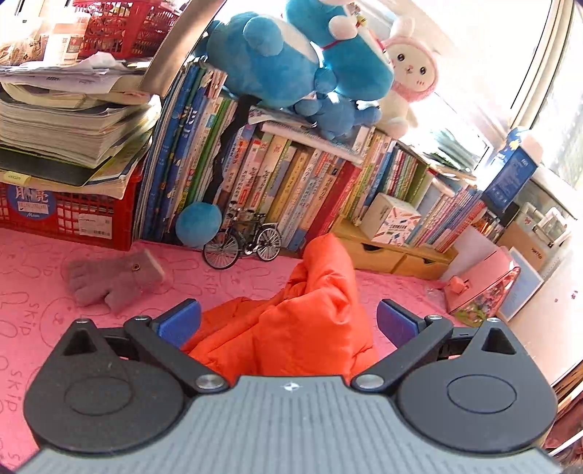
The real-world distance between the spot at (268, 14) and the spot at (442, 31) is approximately 0.46 m.
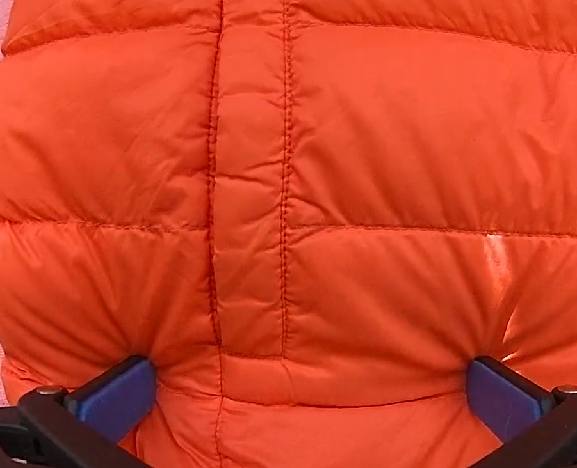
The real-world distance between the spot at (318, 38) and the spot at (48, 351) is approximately 0.12 m.
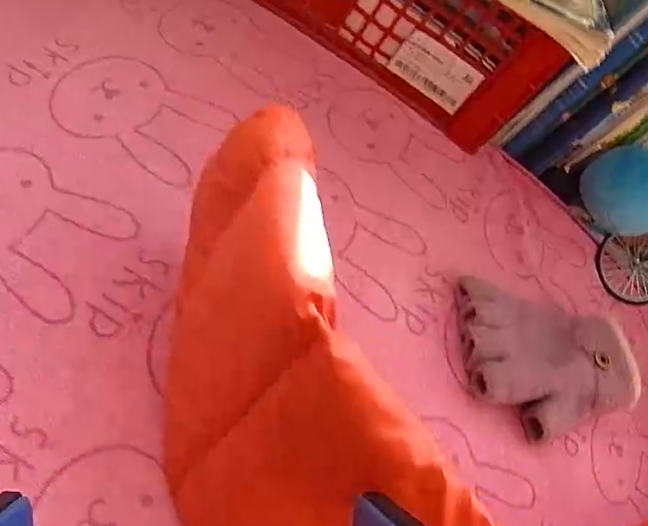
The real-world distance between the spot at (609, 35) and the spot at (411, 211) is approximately 0.16 m.
